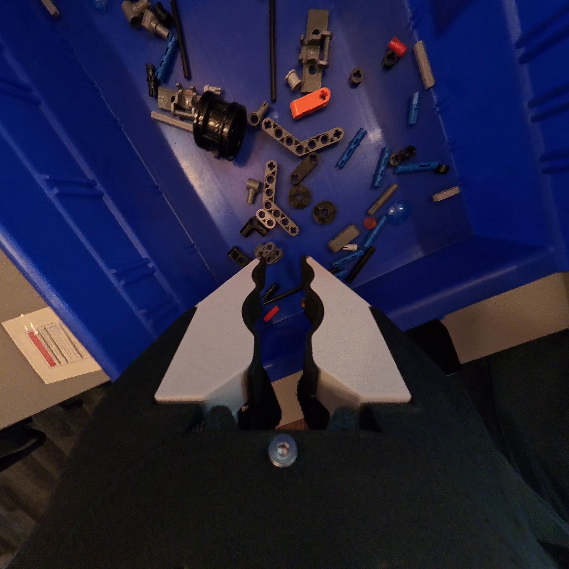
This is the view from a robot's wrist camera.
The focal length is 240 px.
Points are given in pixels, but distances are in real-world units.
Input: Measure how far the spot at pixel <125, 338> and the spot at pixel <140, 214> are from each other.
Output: A straight line from the spot at pixel <125, 338> to the spot at pixel <140, 214> would be 3.1 in long.
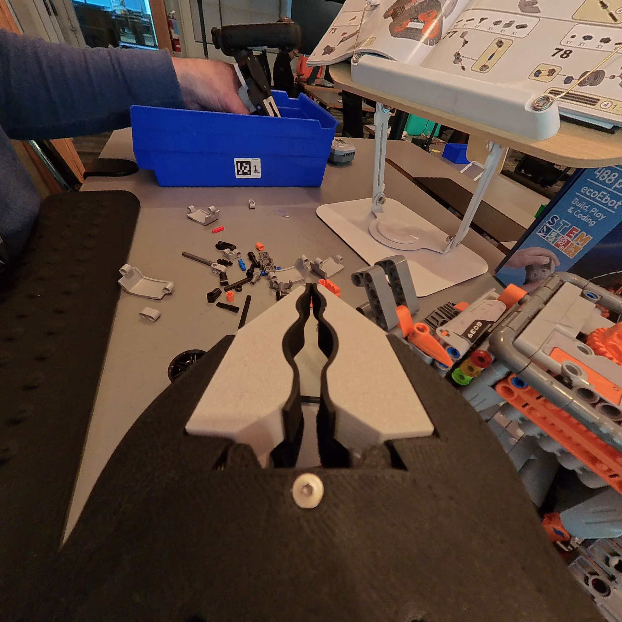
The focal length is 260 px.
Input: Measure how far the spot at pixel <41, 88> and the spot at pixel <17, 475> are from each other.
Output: A straight line from the spot at pixel <41, 88> to the spot at pixel <17, 475> would be 17.0 in long.
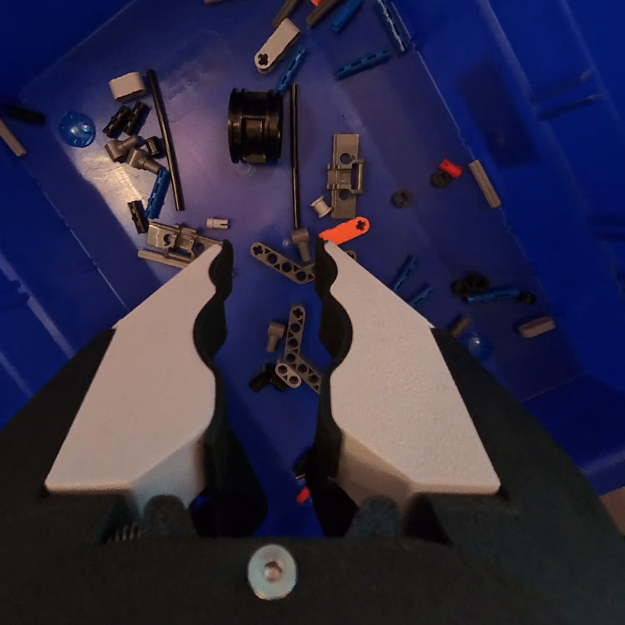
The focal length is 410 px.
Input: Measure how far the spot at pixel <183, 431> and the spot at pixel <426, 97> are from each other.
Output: A straight line from the spot at pixel <183, 431> to the spot at pixel <426, 97> would be 7.0 in long.
